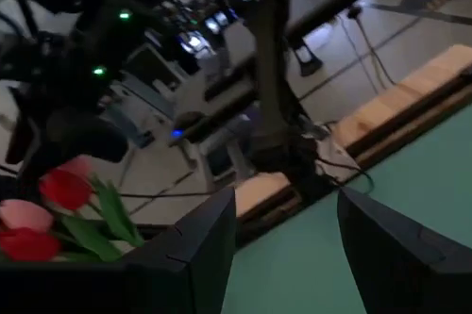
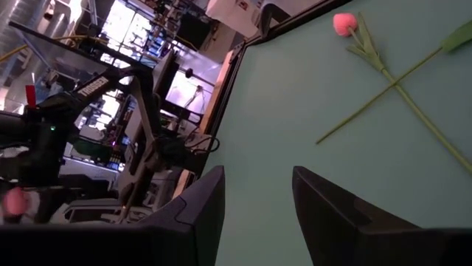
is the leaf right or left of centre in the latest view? Right.
